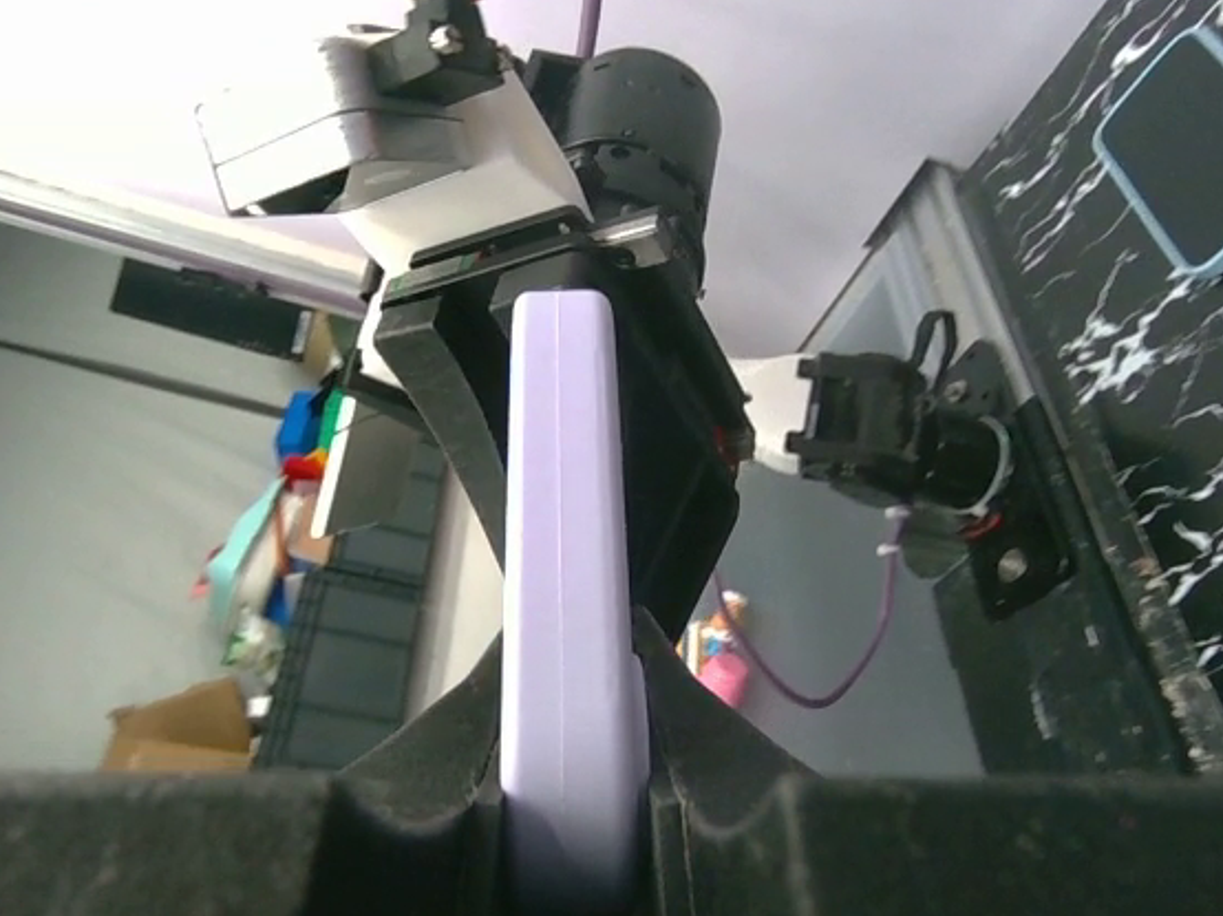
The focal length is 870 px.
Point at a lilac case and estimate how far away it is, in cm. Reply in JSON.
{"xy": [561, 517], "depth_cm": 9.0}
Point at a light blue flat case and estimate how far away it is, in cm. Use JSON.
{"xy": [1202, 111], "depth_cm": 46.3}
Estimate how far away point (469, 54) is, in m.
0.169
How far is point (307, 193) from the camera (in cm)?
17.7
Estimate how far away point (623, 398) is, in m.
0.214
